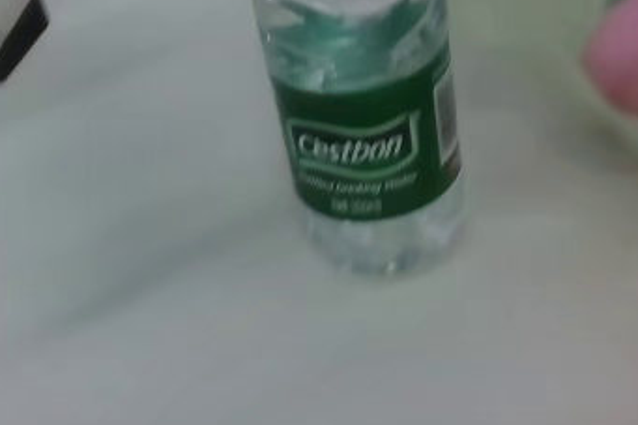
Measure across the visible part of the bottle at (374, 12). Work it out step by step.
Real span: about 5.7 cm
Edges: (259, 23), (445, 6)
Span in the image = sqrt((445 - 259)^2 + (23 - 6)^2) = 187 px
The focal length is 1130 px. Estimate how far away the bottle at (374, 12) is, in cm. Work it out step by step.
Depth = focal length * real span / span in the image = 1130 * 5.7 / 187 = 34.4 cm
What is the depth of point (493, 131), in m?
0.45
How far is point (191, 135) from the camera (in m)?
0.50
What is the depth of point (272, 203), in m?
0.45
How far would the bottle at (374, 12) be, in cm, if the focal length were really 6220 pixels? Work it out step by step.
Depth = focal length * real span / span in the image = 6220 * 5.7 / 187 = 189.6 cm
